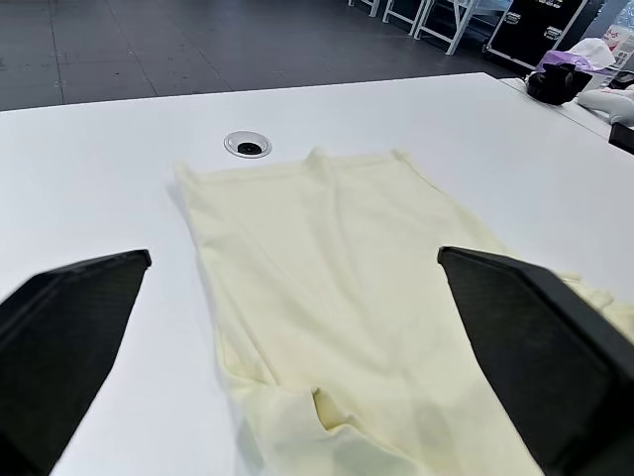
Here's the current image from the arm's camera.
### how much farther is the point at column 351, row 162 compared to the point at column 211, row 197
94 mm

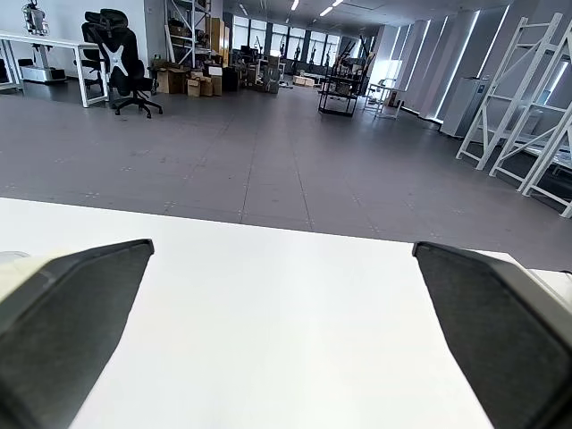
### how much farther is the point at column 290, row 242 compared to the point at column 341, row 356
138 mm

